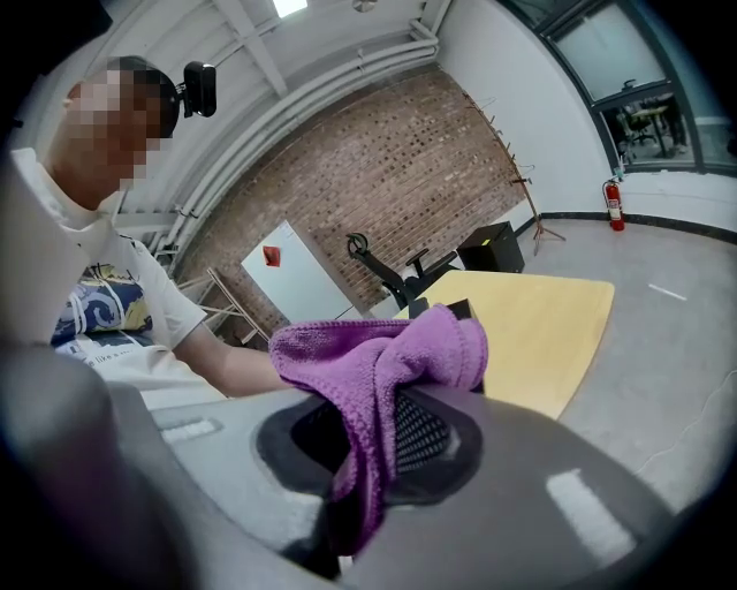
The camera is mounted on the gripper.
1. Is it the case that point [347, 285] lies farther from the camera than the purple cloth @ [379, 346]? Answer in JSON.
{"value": true}
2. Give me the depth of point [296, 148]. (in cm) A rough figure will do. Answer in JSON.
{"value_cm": 142}
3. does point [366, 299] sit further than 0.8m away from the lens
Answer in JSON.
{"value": true}
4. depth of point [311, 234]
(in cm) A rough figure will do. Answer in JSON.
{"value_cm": 171}
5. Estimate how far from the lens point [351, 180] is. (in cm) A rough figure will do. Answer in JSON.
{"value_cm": 157}
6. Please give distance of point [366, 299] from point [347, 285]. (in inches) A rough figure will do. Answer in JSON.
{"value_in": 14}
